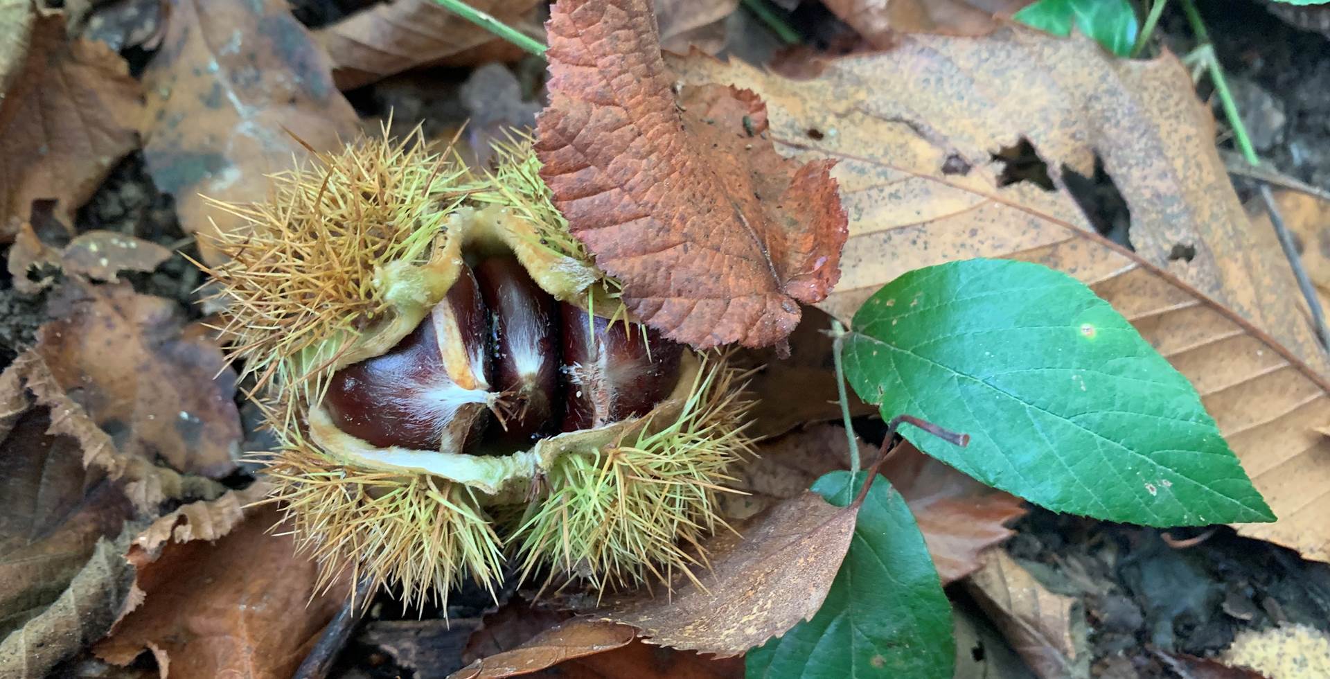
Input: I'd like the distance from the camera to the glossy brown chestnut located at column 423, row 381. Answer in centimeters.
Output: 15.1 cm
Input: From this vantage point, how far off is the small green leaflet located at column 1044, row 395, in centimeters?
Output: 15.4 cm
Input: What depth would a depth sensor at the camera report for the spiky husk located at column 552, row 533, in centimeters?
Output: 15.9 cm
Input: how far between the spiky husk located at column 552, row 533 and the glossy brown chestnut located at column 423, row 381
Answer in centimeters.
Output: 3.0 cm
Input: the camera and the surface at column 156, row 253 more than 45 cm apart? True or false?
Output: False
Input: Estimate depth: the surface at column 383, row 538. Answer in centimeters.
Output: 15.4 cm
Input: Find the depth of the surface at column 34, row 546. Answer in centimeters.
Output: 18.2 cm
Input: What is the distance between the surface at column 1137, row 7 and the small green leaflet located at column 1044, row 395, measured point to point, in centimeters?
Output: 10.8 cm
